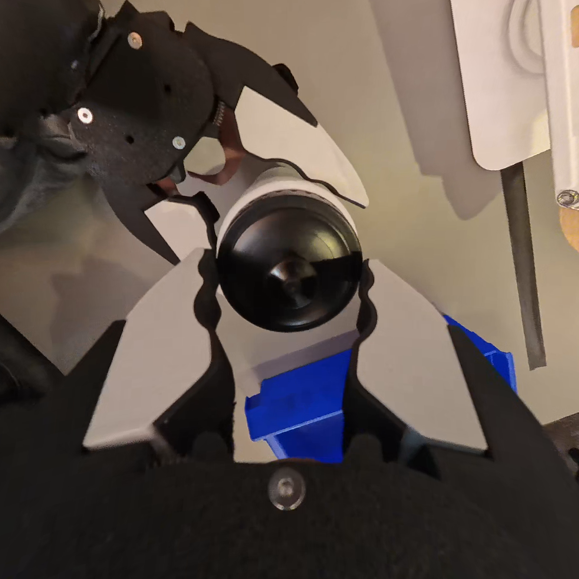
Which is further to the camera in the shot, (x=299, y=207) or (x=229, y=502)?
(x=299, y=207)

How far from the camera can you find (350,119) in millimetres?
286

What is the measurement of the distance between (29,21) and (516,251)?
445 mm

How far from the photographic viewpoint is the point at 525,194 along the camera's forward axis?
0.329 m

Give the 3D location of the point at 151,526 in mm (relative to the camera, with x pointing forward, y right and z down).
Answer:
(46, -20, 35)

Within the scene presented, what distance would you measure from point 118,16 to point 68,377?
5.84 inches

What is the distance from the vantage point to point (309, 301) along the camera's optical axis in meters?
0.129

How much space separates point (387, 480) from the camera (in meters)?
0.051

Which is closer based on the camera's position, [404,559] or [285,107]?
[404,559]

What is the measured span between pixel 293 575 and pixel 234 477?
15 millimetres

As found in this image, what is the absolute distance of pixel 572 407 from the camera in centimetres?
48.5

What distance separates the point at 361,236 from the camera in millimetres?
339

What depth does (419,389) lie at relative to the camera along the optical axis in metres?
0.070

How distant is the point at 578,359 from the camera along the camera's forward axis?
44.1 cm

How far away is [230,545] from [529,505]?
50 mm

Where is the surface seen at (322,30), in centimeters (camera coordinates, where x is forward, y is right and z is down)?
(25.4, 2.9, -22.7)

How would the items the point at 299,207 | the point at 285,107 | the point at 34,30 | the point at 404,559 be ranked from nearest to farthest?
the point at 404,559 < the point at 34,30 < the point at 299,207 < the point at 285,107

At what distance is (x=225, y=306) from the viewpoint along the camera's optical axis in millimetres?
367

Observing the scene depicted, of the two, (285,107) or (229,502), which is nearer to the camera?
(229,502)

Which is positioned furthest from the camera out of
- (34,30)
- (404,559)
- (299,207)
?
(299,207)

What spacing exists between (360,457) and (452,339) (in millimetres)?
45

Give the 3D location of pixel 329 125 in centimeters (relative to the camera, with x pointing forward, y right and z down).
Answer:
(28.7, 4.0, -16.2)

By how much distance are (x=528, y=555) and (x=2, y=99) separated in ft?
0.445
